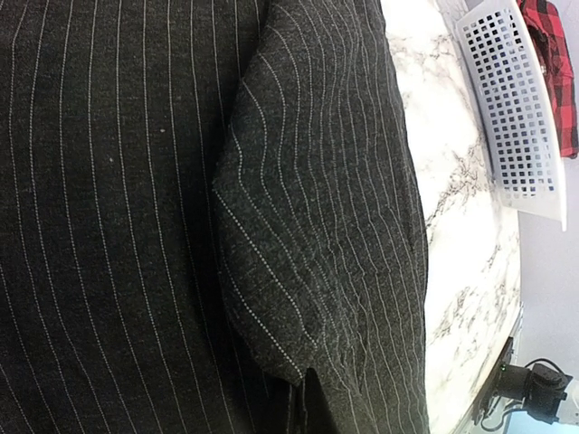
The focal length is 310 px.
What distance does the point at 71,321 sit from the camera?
88mm

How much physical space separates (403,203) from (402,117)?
6.4cm

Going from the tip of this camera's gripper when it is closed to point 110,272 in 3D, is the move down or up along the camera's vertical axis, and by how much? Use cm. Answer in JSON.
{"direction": "up", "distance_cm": 3.5}

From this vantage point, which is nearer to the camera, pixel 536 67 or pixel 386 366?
pixel 386 366

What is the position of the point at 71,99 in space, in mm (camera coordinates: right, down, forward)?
(-84, -47, 87)

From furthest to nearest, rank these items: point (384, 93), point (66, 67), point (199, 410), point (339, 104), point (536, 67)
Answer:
1. point (536, 67)
2. point (384, 93)
3. point (339, 104)
4. point (199, 410)
5. point (66, 67)

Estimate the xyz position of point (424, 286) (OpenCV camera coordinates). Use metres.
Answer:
(0.095, 0.046, 0.208)

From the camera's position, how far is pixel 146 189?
10.8cm

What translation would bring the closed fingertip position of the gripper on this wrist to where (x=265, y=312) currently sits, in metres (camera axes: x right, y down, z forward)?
(-0.011, -0.022, 0.009)

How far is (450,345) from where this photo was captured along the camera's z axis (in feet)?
0.920

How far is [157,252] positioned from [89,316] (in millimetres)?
38

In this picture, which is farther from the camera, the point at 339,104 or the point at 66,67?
the point at 339,104

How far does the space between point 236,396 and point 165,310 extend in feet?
0.190

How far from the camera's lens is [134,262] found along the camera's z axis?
10.5 centimetres

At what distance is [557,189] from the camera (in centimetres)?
28.0

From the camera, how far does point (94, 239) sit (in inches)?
3.74

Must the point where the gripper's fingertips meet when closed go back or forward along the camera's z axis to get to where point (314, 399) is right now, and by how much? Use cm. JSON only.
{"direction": "back", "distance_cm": 2.2}

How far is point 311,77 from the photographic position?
14.2cm

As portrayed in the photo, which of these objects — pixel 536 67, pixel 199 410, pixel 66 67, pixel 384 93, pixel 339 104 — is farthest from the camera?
pixel 536 67

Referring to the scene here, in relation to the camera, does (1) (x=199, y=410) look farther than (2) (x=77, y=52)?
Yes

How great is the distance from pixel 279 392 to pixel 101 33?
5.75 inches

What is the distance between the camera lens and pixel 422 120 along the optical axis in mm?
247

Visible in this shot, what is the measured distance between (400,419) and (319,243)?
14.9 cm

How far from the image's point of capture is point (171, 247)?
115 millimetres

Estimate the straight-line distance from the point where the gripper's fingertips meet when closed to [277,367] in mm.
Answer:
9

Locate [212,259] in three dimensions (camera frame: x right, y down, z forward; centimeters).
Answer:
(-3.5, 1.5, 12.6)

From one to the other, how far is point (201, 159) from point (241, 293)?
0.193 feet
